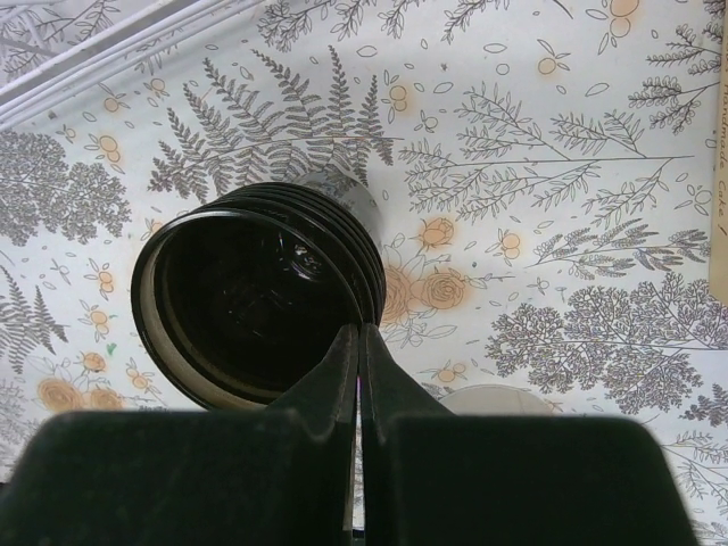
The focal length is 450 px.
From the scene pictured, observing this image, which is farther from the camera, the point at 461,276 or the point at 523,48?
the point at 461,276

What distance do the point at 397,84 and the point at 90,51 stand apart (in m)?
0.178

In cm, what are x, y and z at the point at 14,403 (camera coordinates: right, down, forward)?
(-30.3, 10.8, 38.2)

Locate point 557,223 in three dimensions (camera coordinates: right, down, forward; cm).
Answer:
(11.5, -3.2, 26.4)

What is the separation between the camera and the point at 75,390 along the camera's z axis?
1.204ft

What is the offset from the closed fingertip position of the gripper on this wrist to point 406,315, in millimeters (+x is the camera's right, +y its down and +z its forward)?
(30, 6, 152)

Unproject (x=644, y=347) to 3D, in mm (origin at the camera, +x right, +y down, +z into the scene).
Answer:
(184, 46, 290)

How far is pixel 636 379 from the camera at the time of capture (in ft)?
0.986

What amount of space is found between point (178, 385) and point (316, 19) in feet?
0.640

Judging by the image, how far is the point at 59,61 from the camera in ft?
0.851

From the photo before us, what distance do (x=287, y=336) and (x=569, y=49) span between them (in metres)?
0.203

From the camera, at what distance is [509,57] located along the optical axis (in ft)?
0.760

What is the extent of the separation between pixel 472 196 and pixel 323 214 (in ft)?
0.396

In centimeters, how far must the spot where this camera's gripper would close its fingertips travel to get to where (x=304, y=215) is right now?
4.9

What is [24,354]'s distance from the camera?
1.172 ft

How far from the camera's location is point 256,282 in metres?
0.220

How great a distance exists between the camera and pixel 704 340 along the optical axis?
28.4 cm

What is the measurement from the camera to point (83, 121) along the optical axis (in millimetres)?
272

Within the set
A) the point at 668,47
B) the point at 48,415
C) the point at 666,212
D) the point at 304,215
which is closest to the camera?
the point at 304,215

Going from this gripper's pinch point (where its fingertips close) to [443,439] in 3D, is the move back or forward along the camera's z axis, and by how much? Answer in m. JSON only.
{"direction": "back", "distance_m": 0.117}

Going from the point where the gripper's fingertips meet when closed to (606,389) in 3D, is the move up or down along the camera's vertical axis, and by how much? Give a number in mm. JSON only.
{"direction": "down", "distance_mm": 58}

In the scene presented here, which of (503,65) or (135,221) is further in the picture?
(135,221)

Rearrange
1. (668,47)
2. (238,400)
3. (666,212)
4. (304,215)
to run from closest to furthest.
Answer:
(304,215) < (238,400) < (668,47) < (666,212)

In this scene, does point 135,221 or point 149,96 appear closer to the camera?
point 149,96

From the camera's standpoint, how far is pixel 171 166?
278mm

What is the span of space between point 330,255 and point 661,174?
0.668 feet
